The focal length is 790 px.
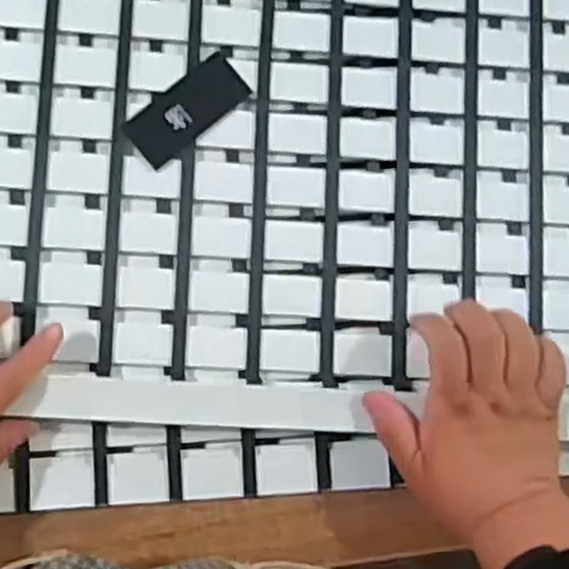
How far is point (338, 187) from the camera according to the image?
56.8 cm

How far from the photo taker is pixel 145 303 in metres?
0.529

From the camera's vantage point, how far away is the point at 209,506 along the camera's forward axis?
54.3 centimetres

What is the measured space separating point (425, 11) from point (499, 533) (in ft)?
1.205

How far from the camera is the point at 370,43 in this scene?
1.893 feet

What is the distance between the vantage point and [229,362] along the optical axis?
531 millimetres

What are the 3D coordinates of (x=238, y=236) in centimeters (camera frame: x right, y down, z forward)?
(-3.4, -3.4, 54.7)

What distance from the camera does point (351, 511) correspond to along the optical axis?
584 mm

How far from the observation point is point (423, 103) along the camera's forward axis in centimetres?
59.6

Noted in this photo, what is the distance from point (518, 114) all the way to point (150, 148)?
0.271 meters

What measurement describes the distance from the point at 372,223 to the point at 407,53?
127 millimetres

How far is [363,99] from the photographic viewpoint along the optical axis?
1.886ft

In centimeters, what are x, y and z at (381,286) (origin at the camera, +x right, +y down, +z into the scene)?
(6.6, 0.1, 56.6)

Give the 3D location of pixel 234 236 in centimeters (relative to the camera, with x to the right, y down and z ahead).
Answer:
(-3.6, -3.4, 54.7)

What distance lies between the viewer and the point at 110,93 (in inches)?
21.26

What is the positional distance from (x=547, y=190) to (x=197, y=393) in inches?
11.94

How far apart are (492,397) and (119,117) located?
1.002 feet

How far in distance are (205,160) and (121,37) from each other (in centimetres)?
10.4
